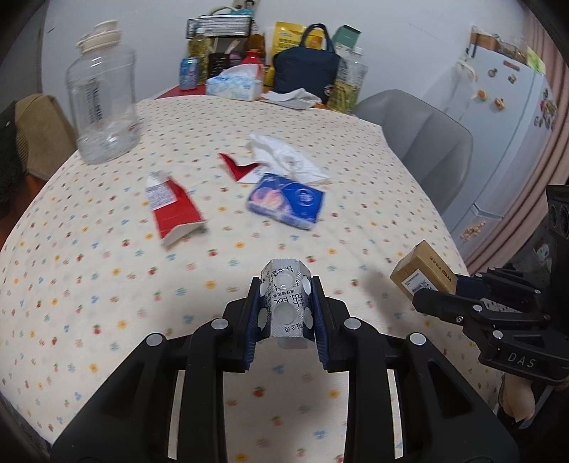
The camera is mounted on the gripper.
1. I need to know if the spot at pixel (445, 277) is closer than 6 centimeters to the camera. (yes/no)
No.
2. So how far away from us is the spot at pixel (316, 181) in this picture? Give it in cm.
27.2 centimeters.
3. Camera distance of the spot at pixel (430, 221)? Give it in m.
0.291 meters.
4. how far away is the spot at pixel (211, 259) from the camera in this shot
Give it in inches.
7.0 inches.
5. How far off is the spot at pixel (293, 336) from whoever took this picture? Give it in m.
0.085 meters.
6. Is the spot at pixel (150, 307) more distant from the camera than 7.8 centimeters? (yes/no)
Yes.
